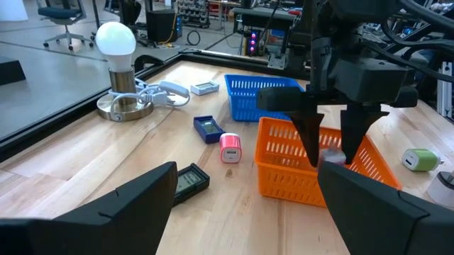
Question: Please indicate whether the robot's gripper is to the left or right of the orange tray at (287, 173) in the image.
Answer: left

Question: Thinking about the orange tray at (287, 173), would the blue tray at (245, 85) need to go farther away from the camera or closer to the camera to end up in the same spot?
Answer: closer

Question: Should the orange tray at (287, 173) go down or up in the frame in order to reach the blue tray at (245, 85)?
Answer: up

